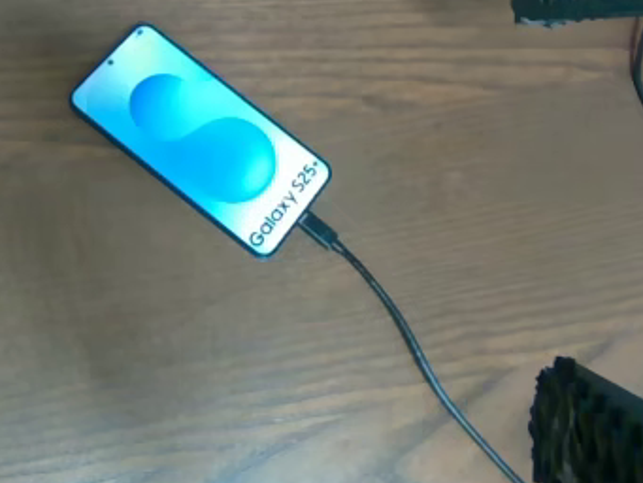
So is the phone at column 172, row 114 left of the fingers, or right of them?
left
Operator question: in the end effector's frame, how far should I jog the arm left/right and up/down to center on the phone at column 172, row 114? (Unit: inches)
It's 1.8 inches left and 2.3 inches down in the gripper's frame.
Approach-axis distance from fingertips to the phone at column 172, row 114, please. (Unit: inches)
I'd say 11.3 inches.
